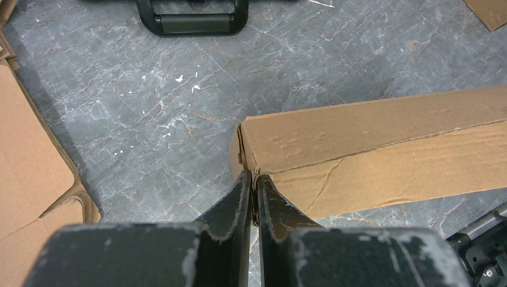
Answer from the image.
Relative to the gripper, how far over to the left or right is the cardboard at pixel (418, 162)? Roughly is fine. right: 4 in
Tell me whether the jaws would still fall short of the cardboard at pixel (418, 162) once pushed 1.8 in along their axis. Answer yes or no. no
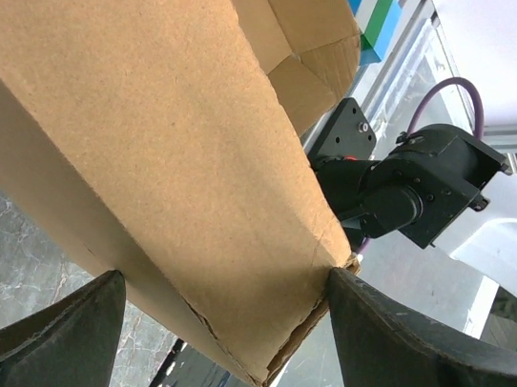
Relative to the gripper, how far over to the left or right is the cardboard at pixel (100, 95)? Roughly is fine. left: 1 in
